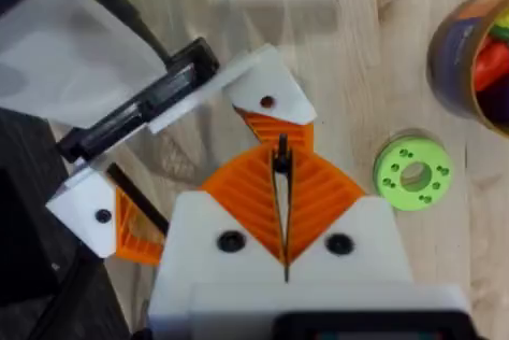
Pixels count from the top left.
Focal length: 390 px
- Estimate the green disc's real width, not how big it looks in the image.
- 9.2 cm
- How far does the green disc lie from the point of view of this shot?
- 46.5 cm
